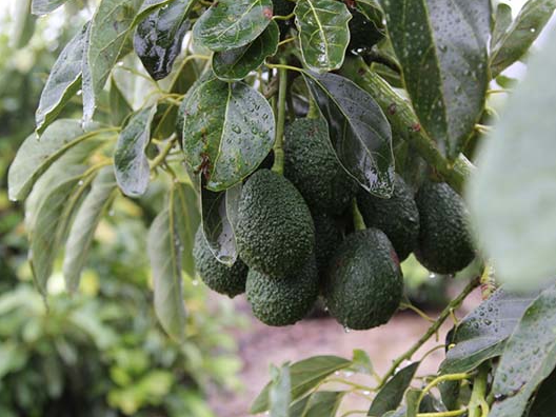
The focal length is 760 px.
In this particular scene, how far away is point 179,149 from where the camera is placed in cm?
94

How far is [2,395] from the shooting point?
2814mm

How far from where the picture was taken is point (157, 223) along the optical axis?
3.36 ft

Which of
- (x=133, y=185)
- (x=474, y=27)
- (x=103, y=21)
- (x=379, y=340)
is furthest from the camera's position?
(x=379, y=340)

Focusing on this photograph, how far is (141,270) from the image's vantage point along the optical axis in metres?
3.27

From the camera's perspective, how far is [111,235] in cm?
308

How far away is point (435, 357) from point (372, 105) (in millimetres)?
4218

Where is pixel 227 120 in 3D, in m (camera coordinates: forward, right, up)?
(0.65, -0.04, 0.08)

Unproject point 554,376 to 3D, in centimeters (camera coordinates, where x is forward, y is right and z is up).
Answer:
(60, 22, -13)

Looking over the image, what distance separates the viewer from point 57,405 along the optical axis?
3120mm

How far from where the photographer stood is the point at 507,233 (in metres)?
0.24

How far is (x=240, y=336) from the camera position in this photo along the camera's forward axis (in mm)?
5569

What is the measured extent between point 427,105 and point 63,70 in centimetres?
37

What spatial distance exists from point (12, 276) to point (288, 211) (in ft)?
8.92

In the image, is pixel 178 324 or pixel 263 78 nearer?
pixel 263 78

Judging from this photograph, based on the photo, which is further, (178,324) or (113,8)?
(178,324)

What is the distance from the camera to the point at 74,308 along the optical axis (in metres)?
2.93

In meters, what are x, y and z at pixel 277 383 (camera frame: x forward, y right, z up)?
(0.62, 0.00, -0.14)

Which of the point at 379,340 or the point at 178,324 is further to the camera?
the point at 379,340

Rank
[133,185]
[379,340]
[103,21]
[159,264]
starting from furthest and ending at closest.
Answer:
1. [379,340]
2. [159,264]
3. [133,185]
4. [103,21]

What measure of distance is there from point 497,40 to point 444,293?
16.1 ft

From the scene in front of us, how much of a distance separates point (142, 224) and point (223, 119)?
9.45 ft

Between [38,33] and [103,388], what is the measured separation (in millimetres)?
1530
